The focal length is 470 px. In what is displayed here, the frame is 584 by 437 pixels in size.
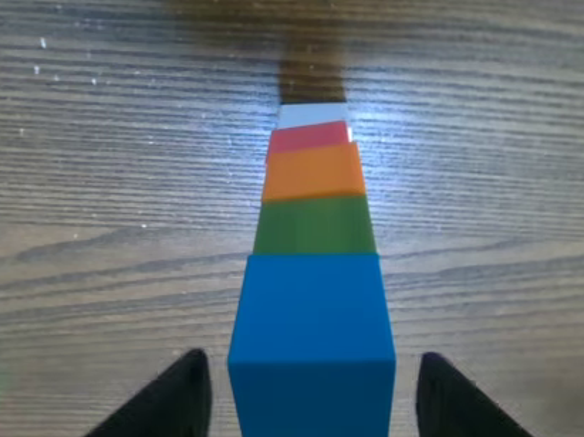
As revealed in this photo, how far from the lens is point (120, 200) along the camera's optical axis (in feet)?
0.675

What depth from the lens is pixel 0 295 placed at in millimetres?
237

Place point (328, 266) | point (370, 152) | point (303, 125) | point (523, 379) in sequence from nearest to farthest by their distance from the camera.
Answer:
point (328, 266) → point (303, 125) → point (370, 152) → point (523, 379)

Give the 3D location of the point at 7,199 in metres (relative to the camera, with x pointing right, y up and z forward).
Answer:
(-0.123, 0.008, 0.207)

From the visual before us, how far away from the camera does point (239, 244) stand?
0.710ft

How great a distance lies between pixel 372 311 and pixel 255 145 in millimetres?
120

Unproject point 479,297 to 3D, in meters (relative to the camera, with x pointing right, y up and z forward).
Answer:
(0.095, -0.040, 0.229)

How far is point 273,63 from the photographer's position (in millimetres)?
173

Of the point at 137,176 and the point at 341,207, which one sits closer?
the point at 341,207

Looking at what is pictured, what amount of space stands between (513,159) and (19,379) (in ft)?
0.939

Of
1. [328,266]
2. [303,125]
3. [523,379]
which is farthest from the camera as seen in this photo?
[523,379]

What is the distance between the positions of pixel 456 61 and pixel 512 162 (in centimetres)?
5.1

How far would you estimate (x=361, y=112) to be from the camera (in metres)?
0.182

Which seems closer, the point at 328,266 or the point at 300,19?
the point at 328,266

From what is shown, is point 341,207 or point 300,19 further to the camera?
point 300,19

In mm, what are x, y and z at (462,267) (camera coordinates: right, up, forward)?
(82, -24, 219)

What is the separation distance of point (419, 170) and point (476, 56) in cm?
4.9

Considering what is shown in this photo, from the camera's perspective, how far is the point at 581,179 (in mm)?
193

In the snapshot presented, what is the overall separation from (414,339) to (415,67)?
0.144 meters

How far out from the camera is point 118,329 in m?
0.248

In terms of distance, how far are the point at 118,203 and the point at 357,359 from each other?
16.0 cm

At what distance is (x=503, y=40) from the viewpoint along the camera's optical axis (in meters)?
0.166

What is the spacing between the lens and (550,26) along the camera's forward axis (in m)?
0.162
